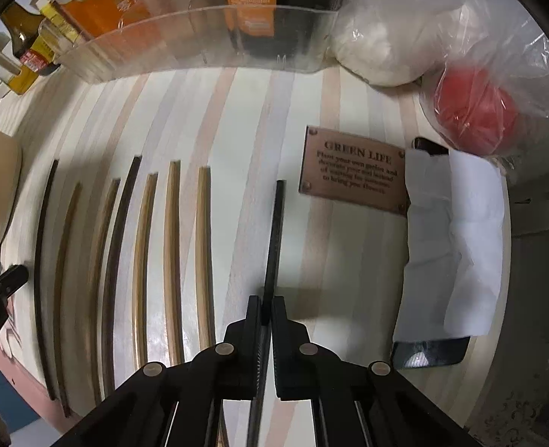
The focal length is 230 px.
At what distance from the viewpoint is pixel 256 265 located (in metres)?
0.134

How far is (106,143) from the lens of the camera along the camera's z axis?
0.149 meters

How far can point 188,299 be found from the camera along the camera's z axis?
0.130 m

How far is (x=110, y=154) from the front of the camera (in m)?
0.147

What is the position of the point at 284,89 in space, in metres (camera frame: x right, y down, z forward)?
(0.008, -0.101, 0.156)

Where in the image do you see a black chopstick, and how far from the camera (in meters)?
(276,228), 0.138 meters

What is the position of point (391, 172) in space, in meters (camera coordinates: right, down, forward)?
(0.081, -0.037, 0.145)

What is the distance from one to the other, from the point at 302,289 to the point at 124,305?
120 millimetres

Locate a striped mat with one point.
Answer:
(237,138)

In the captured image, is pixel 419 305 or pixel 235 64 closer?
pixel 419 305

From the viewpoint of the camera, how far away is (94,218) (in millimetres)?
138

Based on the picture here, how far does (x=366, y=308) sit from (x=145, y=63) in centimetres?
26.4

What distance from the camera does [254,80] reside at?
0.158m

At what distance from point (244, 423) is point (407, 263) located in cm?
15.1

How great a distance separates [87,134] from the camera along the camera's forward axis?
0.499 feet

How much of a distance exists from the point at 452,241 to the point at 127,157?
0.238m

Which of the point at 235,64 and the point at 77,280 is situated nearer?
the point at 77,280

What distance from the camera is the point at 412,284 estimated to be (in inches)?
4.84

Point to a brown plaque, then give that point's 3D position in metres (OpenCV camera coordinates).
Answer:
[354, 172], at (0.052, -0.034, 0.145)
